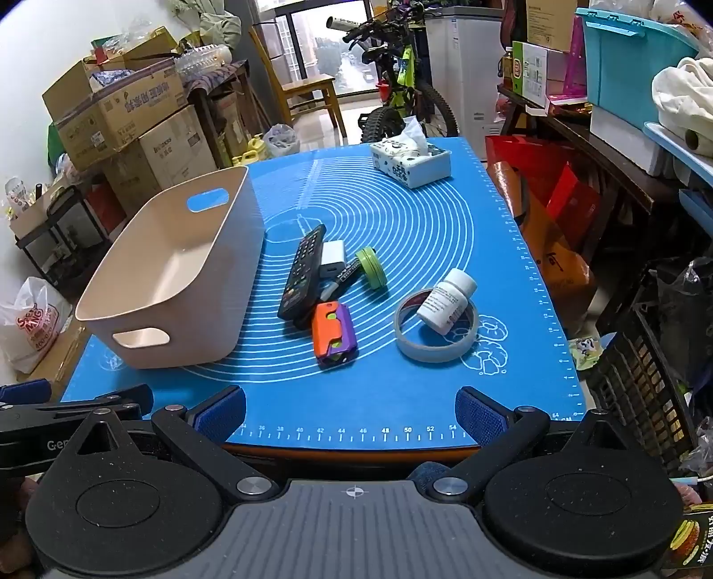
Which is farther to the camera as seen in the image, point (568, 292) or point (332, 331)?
point (568, 292)

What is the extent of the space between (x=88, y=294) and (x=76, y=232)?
1.083 metres

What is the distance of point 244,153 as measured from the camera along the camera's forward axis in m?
1.520

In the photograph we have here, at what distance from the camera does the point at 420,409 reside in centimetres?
28.8

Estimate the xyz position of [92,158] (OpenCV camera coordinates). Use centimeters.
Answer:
(-89.1, -52.5, 76.6)

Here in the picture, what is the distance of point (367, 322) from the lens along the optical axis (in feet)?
1.197

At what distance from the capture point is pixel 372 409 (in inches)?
11.73

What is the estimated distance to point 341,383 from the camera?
321 mm

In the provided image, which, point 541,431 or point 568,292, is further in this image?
point 568,292

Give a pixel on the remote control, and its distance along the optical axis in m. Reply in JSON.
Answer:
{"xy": [302, 274], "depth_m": 0.382}

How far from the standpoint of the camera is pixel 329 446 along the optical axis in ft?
0.919

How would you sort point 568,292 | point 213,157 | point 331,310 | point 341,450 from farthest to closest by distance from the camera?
point 213,157 > point 568,292 > point 331,310 > point 341,450

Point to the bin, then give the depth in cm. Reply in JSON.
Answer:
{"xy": [173, 276], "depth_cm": 49.7}

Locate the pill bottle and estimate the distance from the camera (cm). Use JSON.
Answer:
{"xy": [446, 301], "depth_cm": 31.0}

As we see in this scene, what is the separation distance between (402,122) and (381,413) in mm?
1000

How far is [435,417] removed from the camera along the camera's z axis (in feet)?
0.920

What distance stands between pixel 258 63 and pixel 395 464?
2.346m

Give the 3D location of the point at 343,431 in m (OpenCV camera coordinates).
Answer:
(-0.011, 0.106, 0.288)

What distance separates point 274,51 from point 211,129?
55.78 inches

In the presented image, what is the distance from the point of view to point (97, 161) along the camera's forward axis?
781 mm
